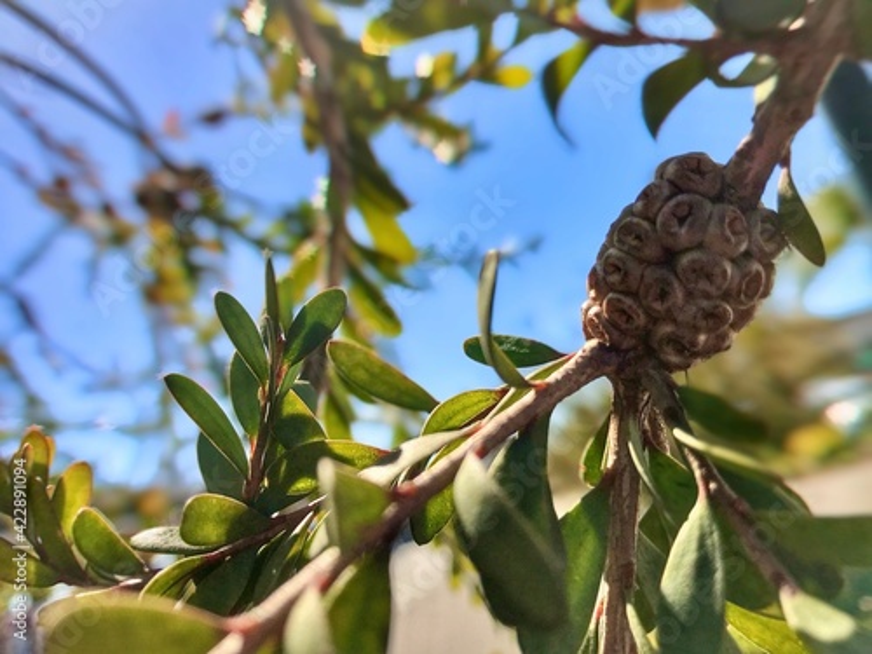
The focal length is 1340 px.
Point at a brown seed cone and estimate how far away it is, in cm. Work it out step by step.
Position in the image: (682, 267)
Edge pixels: (625, 349), (722, 171)
Size in pixels = sqrt((722 - 625)^2 + (349 - 171)^2) = 203 px
Real size ≈ 2.7 cm
Depth = focal length * real size / size in pixels = 1340 * 2.7 / 203 = 17.8 cm
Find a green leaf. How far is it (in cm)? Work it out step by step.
Position in the image: (508, 553)
Edge pixels: (461, 466), (550, 626)
Size in pixels = sqrt((550 - 461)^2 + (626 - 466)^2) = 183 px
Real size ≈ 2.0 cm
Depth = focal length * real size / size in pixels = 1340 * 2.0 / 183 = 14.6 cm
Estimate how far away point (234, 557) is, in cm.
17.4
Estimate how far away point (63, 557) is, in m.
0.193
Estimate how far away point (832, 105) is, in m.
0.215
